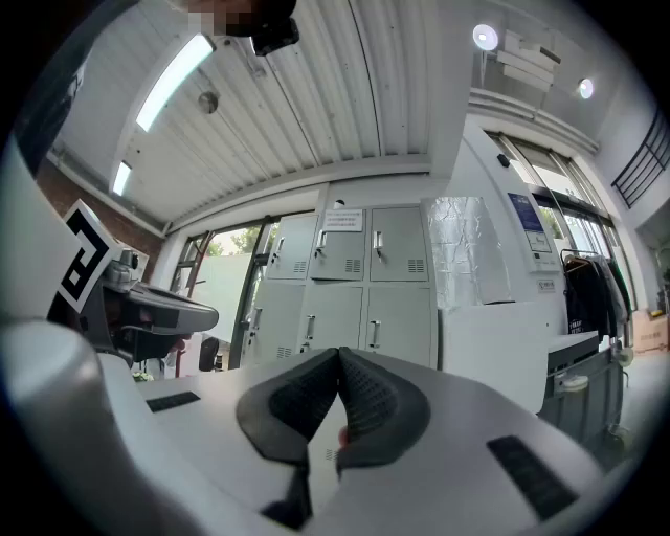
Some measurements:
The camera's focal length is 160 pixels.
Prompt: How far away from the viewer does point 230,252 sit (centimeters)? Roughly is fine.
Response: About 234cm from the camera.

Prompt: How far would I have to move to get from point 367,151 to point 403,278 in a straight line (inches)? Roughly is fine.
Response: I'd say 64in.

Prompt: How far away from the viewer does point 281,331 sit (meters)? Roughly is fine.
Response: I'd estimate 0.72m.

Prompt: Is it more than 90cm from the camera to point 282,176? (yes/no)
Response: Yes

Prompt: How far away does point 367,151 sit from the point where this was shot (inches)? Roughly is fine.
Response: Estimated at 60in.

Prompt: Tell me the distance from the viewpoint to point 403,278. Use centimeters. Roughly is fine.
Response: About 68cm from the camera.

